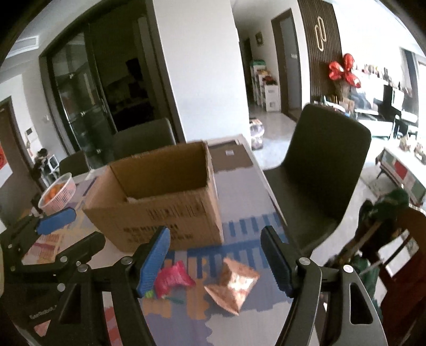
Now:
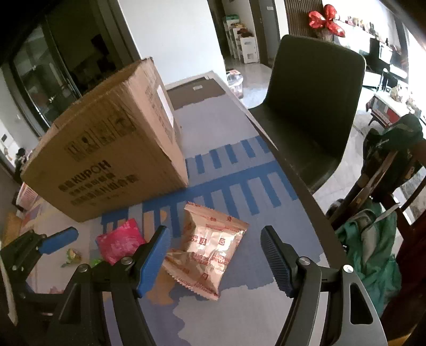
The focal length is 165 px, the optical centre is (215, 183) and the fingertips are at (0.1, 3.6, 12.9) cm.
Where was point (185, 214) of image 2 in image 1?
[224, 265]
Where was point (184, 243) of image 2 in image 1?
[223, 281]
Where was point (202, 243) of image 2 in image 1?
[234, 282]
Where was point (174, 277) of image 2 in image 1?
[215, 300]
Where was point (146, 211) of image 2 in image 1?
[190, 257]
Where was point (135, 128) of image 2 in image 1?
[205, 213]
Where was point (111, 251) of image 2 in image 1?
[166, 282]
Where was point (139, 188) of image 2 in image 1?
[190, 241]
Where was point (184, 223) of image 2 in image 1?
[223, 270]
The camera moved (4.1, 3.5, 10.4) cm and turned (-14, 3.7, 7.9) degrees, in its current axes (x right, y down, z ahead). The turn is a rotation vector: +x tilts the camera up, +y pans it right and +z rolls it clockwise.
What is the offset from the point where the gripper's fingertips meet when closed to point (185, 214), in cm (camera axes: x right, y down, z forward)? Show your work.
Match in image 1: (224, 265)
Lens distortion: small
Corrected for the turn = (224, 265) rotated by (14, -3.7, -7.9) degrees = (221, 218)
Disparity in x = 221 - 185 = 36 px
Pixels from centre = 221 - 215 = 6 px
Depth = (focal length * move right - pixels from centre * move ahead) / disparity = (165 * 4.1 - 6 * 10.4) / 36 = (676.5 - 62.4) / 36 = 614.1 / 36 = 17.1 cm
Right of the camera = (x - centre x) * depth / focal length = (185 - 215) * 17.1 / 165 = -3.1 cm
Down from the camera = (y - centre y) * depth / focal length = (214 - 183) * 17.1 / 165 = 3.2 cm
From the fingertips = (right, down, depth) - fingertips = (-3.1, 3.2, 17.1) - (0.1, 3.6, 12.9) = (-3.2, -0.4, 4.2) cm
If I closed now, would that point be between the fingertips? no
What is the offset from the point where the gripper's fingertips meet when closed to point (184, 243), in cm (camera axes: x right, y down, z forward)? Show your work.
Match in image 1: (223, 281)
Lens distortion: too large to triangulate
Depth by eye ≈ 13.5 cm
Right of the camera ≈ -2.7 cm
Down from the camera ≈ 5.2 cm
From the fingertips = (right, down, depth) - fingertips = (-2.7, 5.2, 13.5) - (0.1, 3.6, 12.9) = (-2.8, 1.6, 0.6) cm
If I closed now, would that point be between the fingertips? maybe
